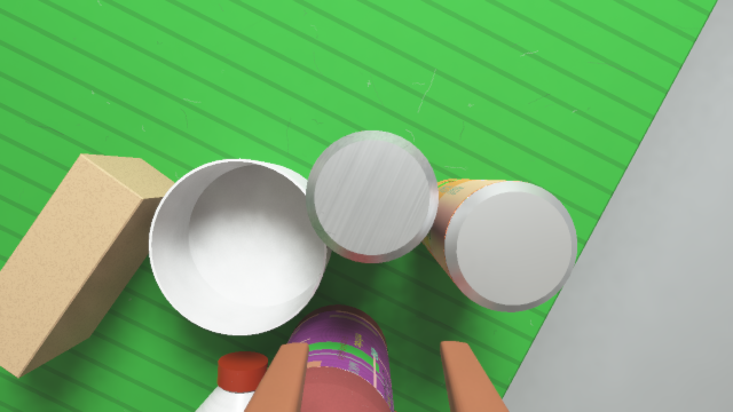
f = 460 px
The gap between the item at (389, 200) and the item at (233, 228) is 0.5cm.
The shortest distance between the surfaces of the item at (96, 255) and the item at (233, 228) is 0.5cm.
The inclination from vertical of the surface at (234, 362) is 0 deg.
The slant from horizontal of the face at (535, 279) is 0 deg.
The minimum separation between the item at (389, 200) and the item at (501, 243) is 0.6cm.
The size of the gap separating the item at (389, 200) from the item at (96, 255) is 9.6cm.
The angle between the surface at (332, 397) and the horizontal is 58 deg.
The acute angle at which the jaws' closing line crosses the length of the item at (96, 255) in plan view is 53 deg.
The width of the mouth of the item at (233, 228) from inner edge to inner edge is 9.7cm.
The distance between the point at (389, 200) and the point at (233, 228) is 16.6cm.
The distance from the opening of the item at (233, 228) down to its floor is 5.2cm.
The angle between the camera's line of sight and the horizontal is 86 deg.
